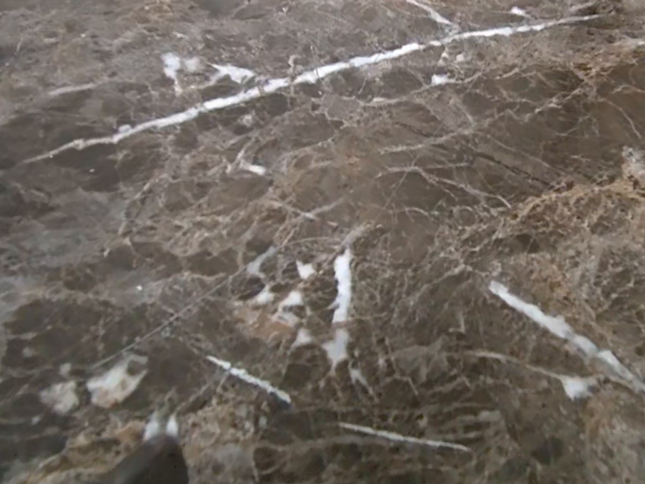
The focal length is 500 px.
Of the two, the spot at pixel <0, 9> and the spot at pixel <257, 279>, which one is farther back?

spot at pixel <0, 9>

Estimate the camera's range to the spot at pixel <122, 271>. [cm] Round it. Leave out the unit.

20

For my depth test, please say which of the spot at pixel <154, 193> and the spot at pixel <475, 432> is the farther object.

spot at pixel <154, 193>

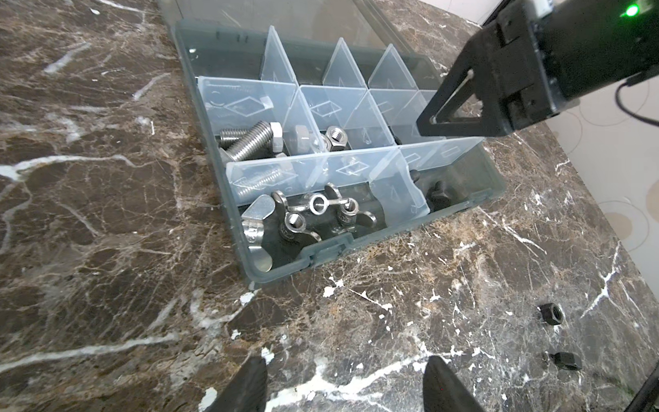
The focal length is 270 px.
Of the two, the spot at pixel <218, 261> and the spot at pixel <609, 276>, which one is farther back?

spot at pixel <609, 276>

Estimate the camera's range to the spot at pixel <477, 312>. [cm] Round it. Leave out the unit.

27

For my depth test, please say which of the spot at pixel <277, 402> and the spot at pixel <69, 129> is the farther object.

spot at pixel <69, 129>

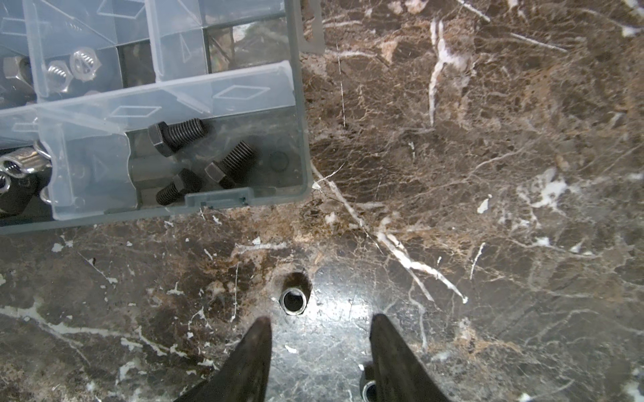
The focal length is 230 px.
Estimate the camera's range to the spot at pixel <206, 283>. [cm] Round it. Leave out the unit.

19

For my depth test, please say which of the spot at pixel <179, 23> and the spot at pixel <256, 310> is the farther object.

spot at pixel <256, 310>

